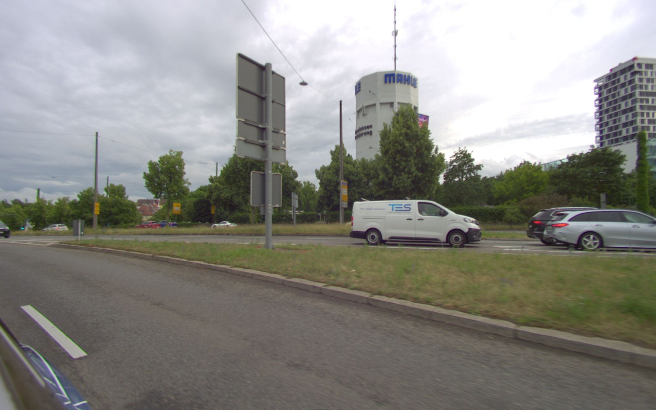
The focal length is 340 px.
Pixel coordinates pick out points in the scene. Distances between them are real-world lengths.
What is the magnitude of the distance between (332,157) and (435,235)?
41.4 m

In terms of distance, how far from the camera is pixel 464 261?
23.5 feet

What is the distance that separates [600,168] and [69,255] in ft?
212

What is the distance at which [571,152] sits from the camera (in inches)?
2301

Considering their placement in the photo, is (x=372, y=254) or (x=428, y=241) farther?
(x=428, y=241)

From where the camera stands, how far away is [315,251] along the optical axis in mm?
8960

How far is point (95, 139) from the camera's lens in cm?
4105

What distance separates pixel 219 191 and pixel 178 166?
21413mm

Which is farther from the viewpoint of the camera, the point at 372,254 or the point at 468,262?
the point at 372,254

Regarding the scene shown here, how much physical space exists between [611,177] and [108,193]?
89.3m

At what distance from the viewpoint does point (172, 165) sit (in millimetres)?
35369

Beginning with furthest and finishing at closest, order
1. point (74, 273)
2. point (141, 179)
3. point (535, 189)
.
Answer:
1. point (535, 189)
2. point (141, 179)
3. point (74, 273)

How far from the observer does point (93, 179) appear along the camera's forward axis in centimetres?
4068

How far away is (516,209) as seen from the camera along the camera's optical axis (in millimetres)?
43958

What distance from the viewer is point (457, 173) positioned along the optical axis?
165 ft

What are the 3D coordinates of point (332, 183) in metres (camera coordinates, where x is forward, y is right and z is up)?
(51.27, 1.40, 2.92)

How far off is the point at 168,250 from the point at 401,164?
1939 centimetres

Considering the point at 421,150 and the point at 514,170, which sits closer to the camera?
the point at 421,150

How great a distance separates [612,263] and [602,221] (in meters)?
6.57

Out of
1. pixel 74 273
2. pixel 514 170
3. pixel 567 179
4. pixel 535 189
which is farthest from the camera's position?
pixel 514 170

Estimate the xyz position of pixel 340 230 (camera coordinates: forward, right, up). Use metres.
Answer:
(26.57, 1.38, -2.04)

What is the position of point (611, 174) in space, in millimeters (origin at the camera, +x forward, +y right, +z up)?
(51493, 43516, 4273)

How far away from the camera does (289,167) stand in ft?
184
